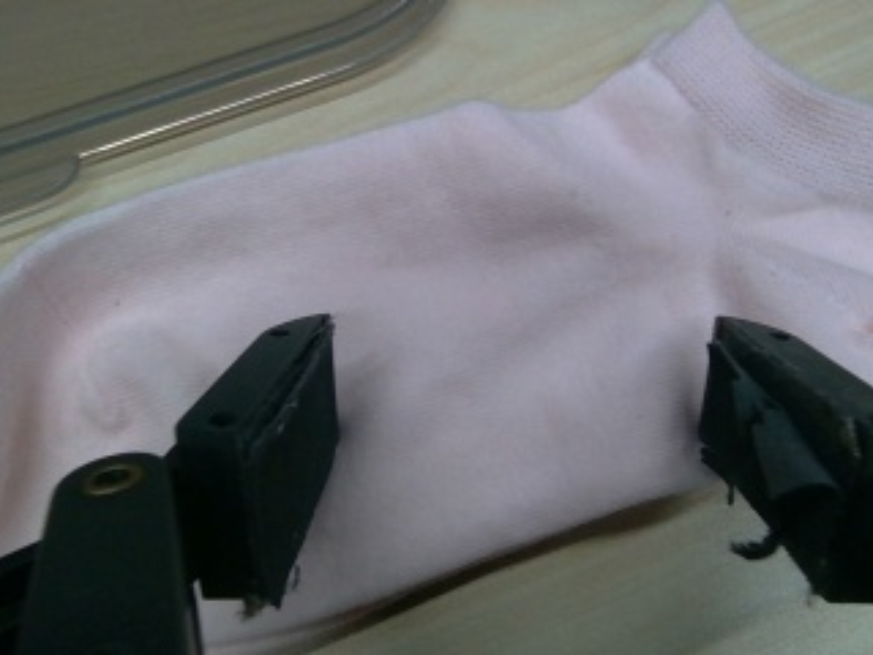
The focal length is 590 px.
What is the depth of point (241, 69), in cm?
13.4
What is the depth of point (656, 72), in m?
0.137
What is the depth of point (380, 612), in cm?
9.9
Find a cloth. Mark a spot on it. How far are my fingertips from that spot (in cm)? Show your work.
Where the fingertips would meet: pixel (522, 367), depth ~ 11.4 cm
Cloth: pixel (522, 249), depth ~ 11.8 cm
Ahead = object depth - fingertip depth = 11.8 - 11.4 = 0.4 cm
Right of the fingertips ~ 0.0 cm
Down from the fingertips ~ -2.3 cm
Straight-line distance = sqrt(ahead**2 + right**2 + down**2) = sqrt(0.4**2 + 0.0**2 + (-2.3)**2) = 2.3 cm
